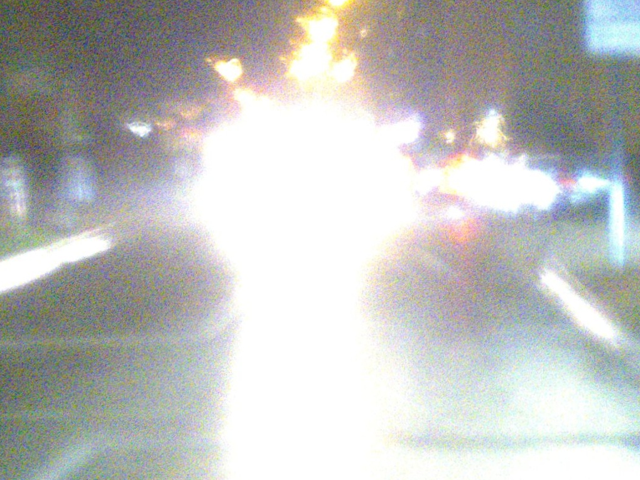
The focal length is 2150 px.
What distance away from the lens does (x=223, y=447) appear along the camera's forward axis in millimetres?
11516

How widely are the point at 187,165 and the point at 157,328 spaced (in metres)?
52.5

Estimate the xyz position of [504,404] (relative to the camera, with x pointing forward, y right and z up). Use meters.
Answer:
(12.89, 1.11, -0.98)

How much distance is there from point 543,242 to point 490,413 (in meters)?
12.5

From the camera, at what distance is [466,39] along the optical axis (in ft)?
82.5

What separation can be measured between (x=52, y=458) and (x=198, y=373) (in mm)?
4980

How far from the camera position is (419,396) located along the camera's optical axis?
533 inches

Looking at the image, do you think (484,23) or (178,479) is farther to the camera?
(484,23)

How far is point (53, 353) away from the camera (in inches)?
669

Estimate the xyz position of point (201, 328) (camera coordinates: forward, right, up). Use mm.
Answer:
(18464, -1004, -748)

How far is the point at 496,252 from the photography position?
25.1 meters

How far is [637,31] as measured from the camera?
24928mm

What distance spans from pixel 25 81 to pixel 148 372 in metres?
23.3

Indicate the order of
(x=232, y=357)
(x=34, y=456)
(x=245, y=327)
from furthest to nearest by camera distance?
(x=245, y=327)
(x=232, y=357)
(x=34, y=456)

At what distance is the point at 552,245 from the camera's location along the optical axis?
25256mm

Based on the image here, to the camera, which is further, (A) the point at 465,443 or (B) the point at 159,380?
(B) the point at 159,380

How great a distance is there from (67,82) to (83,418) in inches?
1011

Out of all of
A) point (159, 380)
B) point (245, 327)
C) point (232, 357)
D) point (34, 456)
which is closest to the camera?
point (34, 456)

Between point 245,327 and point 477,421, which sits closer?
point 477,421

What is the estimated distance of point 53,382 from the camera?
1470 cm

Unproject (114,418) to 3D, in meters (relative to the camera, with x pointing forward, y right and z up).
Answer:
(12.45, -1.18, -1.02)

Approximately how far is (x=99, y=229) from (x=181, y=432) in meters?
26.1

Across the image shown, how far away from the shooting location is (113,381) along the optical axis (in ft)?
47.9
